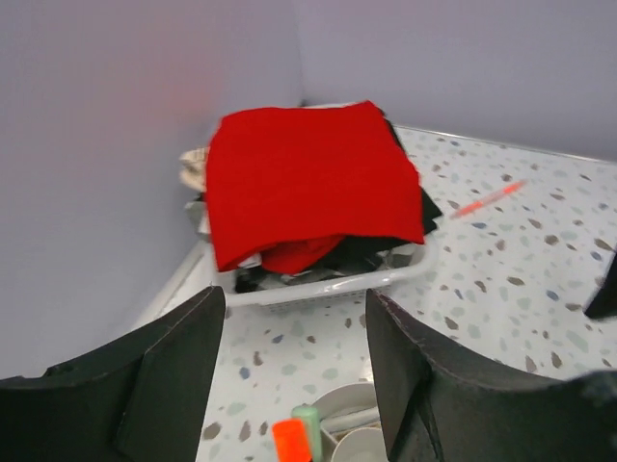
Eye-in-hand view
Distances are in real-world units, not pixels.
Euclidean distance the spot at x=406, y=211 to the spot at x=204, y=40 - 36.2 cm
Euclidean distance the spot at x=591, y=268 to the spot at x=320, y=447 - 44.1 cm
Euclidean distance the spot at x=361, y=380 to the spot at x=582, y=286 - 32.0 cm
